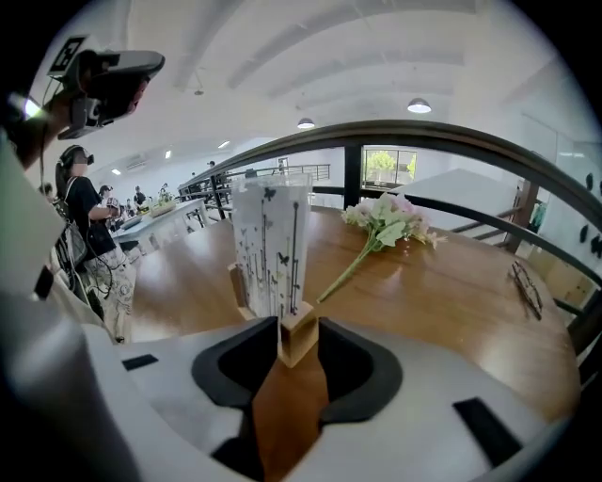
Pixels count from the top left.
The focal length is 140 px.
<question>Find the distance between point column 179, row 207 and the camera. Measure in centimeters. Number only.</question>
<answer>101.7</answer>
<question>Find the distance between point column 174, row 270 and the camera. Measure in centimeters. Number only.</question>
<answer>24.5</answer>
<question>Find the distance between point column 198, row 261 and the camera. Measure in centimeters. Number only.</question>
<answer>26.8</answer>
<question>Find the distance between point column 313, row 264 and the camera. Measure in centimeters. Number only.</question>
<answer>22.6</answer>
<question>Find the distance between point column 189, row 296 and the camera. Measure in centimeters. Number only.</question>
<answer>18.1</answer>
